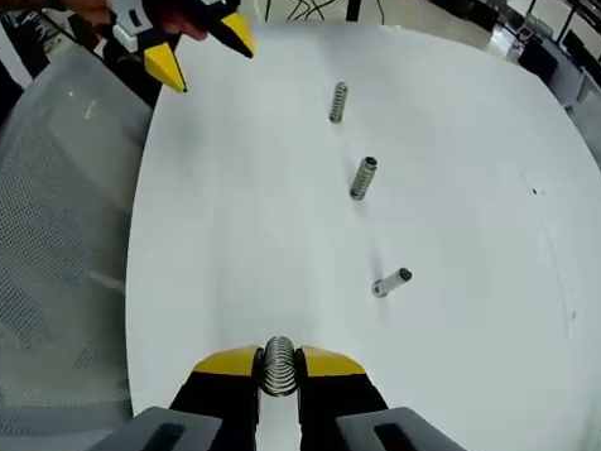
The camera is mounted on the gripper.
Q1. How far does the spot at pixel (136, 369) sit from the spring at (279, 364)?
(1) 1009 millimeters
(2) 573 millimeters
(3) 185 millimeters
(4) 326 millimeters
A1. 3

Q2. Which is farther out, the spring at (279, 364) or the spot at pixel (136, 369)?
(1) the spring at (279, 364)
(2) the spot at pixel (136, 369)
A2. 2

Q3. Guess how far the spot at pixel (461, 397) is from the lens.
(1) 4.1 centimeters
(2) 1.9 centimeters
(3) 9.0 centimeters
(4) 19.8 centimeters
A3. 4

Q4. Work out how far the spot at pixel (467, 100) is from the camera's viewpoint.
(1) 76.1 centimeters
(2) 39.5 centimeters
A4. 2

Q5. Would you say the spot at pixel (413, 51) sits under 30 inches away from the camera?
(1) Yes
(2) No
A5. 1

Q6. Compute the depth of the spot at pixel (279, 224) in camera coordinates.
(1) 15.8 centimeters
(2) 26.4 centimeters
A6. 2

